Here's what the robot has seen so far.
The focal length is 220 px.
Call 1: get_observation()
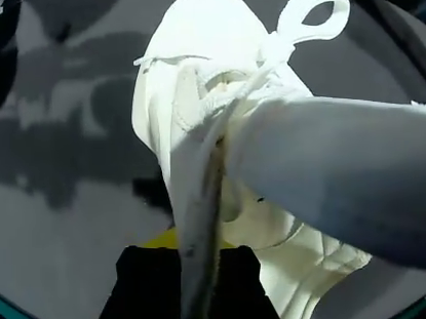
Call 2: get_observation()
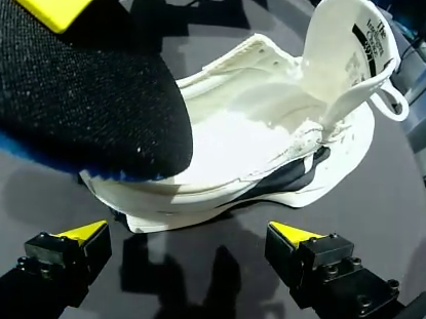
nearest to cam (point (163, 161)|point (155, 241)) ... point (163, 161)
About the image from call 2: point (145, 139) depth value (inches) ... 2.3
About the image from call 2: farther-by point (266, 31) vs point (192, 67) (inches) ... 2.3
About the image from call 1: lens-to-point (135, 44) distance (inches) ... 8.7
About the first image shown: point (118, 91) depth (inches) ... 8.6
